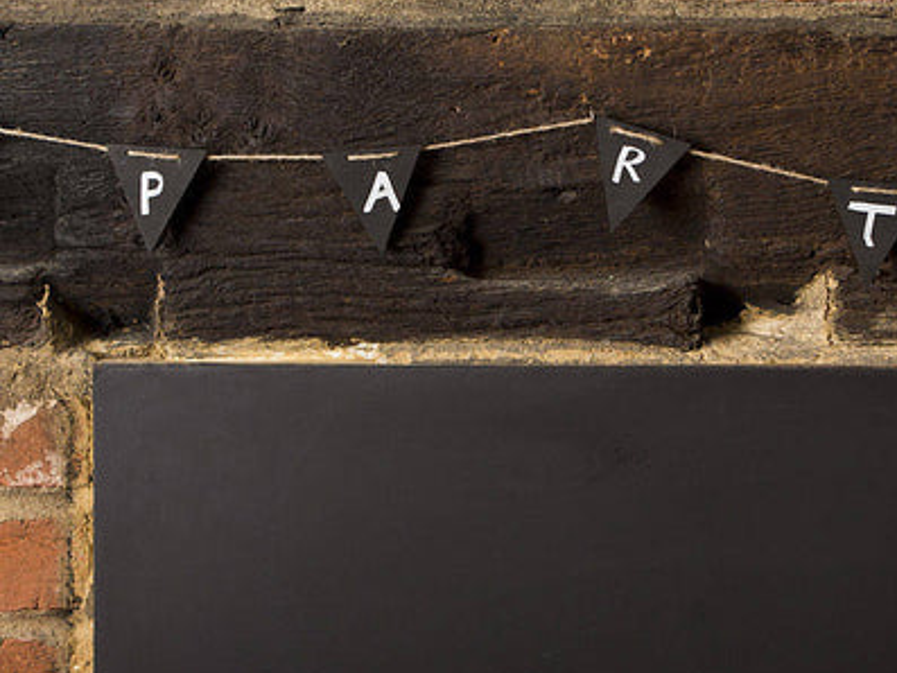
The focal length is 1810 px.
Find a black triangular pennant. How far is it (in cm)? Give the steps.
Pixel: (633, 163)
Edge pixels: (611, 229), (645, 129)
Size in pixels = √((645 − 611)² + (229 − 129)²) = 106 px
True size ≈ 7.1 cm
Depth = focal length × true size ÷ size in pixels = 1810 × 7.1 ÷ 106 = 121.2 cm
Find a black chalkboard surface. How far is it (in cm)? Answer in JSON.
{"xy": [620, 590], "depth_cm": 121.6}
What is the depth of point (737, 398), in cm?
121.3
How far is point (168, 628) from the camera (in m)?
1.221
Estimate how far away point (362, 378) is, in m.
1.217
